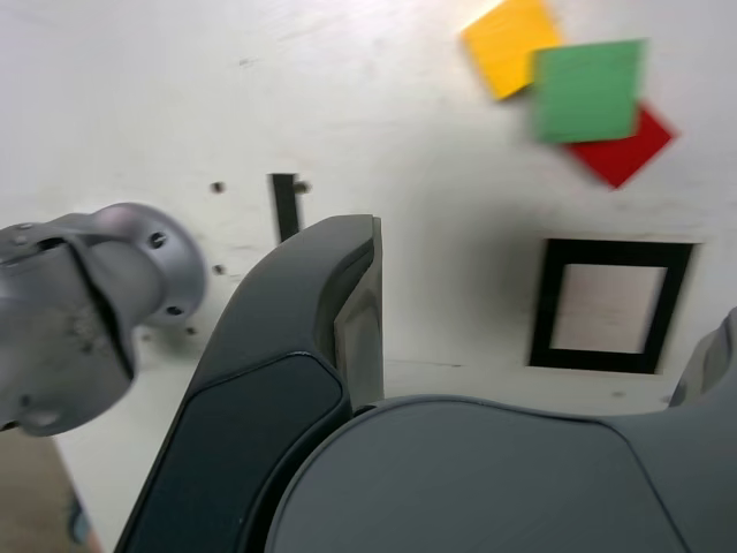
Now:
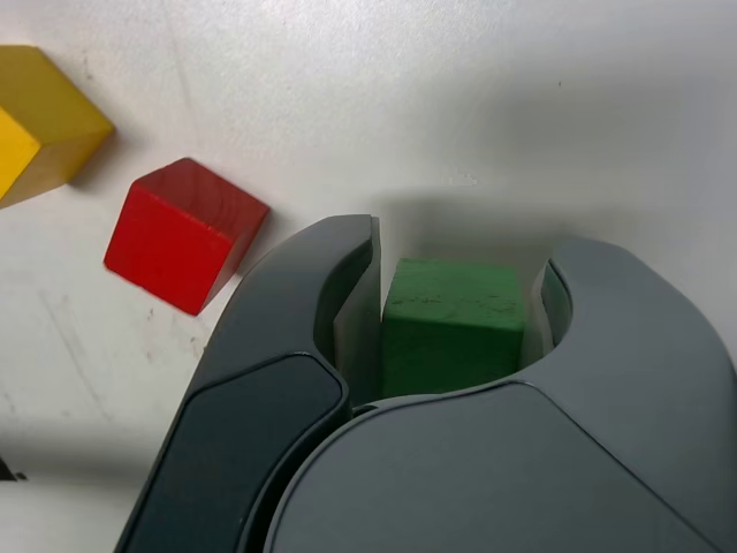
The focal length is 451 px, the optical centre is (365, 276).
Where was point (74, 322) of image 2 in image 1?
[456, 194]
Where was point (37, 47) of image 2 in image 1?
out of view
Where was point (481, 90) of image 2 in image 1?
out of view
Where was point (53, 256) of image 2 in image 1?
[470, 133]
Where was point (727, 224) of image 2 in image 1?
out of view
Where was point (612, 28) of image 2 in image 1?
out of view
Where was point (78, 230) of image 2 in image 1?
[505, 112]
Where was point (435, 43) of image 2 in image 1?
out of view
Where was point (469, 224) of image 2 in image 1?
out of view
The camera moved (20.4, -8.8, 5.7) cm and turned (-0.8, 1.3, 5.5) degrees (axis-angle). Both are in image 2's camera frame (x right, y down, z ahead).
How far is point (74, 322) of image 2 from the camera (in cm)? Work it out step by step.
In image 1: (456, 194)
Lens distortion: small
Without the rotation = (456, 194) rotated by (0.8, -1.3, -5.5) degrees = (437, 180)
Parallax in x = 437 - 74 = 363 px
Pixels from centre = 437 - 365 = 72 px
Depth = (focal length · move right - pixels from centre · move ahead) / parallax = (451 · 20.4 - 72 · 5.7) / 363 = (9200.4 - 410.4) / 363 = 8790 / 363 = 24.2 cm
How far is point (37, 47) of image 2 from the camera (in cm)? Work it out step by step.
In image 1: out of view, so can't triangulate
Depth ≈ 17.3 cm
